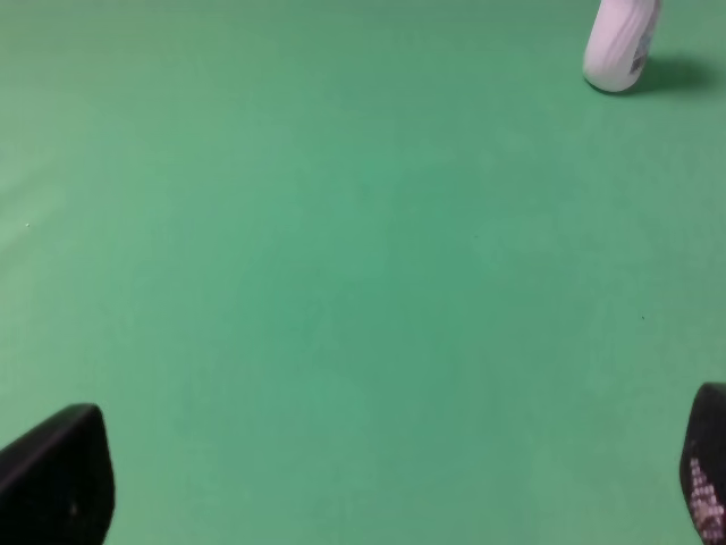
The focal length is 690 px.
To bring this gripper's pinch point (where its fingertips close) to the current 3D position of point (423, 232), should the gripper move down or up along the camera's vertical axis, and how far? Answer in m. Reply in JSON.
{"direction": "up", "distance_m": 0.057}

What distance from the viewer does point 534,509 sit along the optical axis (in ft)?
1.09

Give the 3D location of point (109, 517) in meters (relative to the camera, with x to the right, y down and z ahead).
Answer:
(-0.033, 0.031, 0.089)

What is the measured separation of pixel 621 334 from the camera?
1.246 feet

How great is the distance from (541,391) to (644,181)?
16.2 cm

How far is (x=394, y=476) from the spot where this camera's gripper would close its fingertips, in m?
0.23

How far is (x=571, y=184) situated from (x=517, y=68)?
0.11 metres

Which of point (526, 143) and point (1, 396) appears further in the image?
point (526, 143)

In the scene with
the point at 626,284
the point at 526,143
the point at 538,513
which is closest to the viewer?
the point at 538,513

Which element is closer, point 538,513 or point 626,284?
point 538,513

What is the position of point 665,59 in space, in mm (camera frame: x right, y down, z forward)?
(209, -153, 491)

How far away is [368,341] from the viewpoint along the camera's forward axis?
380 millimetres

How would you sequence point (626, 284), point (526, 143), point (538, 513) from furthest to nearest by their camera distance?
1. point (526, 143)
2. point (626, 284)
3. point (538, 513)

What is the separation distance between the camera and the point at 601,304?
1.278 ft

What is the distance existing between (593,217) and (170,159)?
272 mm

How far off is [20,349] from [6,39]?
0.878ft

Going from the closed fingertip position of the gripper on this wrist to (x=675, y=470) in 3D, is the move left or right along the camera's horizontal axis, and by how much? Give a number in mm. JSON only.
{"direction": "right", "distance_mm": 41}

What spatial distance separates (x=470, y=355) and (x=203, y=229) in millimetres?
179

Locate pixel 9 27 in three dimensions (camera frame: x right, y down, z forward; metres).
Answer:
(-0.272, -0.188, 0.525)

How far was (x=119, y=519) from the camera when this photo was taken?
3.65 inches

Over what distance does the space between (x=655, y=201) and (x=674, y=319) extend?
0.270 feet

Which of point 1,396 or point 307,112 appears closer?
point 1,396

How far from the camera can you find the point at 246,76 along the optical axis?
492 millimetres

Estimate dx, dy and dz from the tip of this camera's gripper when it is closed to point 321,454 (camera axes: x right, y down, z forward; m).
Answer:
(-0.028, 0.060, 0.224)

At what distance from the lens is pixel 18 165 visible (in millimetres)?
453

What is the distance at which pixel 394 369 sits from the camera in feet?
1.22

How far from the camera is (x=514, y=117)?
18.35 inches
